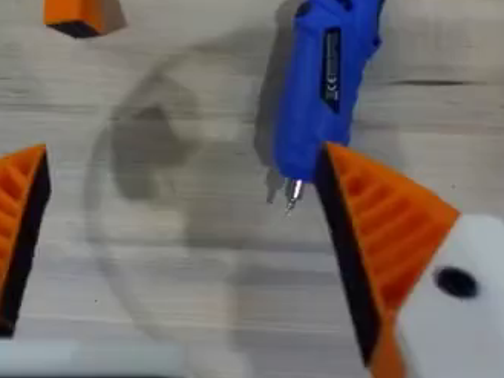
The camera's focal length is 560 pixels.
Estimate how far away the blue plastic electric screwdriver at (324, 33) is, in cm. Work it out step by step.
Real size ≈ 5.2 cm
Endpoints: (293, 27), (377, 44)
Size in pixels = √((377 - 293)² + (44 - 27)²) = 86 px
Distance from the camera = focal length · real size / size in pixels = 560 · 5.2 / 86 = 33.9 cm
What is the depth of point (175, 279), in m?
0.393
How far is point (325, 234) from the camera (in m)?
0.388
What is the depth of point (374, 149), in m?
0.383
